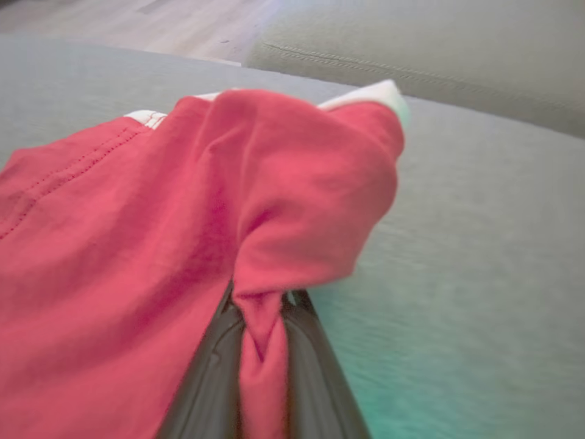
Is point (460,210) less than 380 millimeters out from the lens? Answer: yes
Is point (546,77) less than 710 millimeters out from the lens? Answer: yes
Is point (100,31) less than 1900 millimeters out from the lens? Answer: yes
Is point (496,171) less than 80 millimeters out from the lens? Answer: no
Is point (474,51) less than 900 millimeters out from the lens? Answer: yes
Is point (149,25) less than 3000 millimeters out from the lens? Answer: yes
